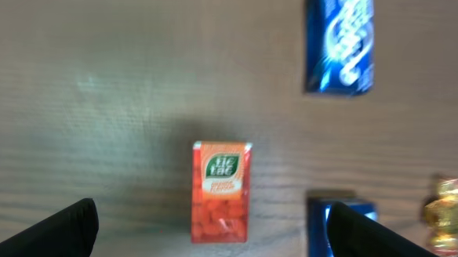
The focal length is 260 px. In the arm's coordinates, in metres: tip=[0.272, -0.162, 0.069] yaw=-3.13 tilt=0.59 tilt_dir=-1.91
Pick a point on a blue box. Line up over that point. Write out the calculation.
Blue box: pixel (339, 4)
Where the gripper would land: (188, 185)
Error right in the image ≈ 0.101 m
Error up in the image ≈ 0.129 m
Image right, in the arm's axes = (cos(yaw), sin(yaw)) = (cos(-3.13), sin(-3.13)) = (-1.000, -0.012)
Image up, in the arm's axes = (-sin(yaw), cos(yaw)) = (0.012, -1.000)
Move = error right × image right + error up × image up = 0.101 × (-1.000, -0.012) + 0.129 × (0.012, -1.000) = (-0.099, -0.130) m
Goal = tip + move = (0.272, -0.162) + (-0.099, -0.130) = (0.173, -0.292) m
Length of the move = √((-0.099)² + (-0.130)²) = 0.163 m
Lined up already (within 0.02 m)? 0.163 ≥ 0.02, so no
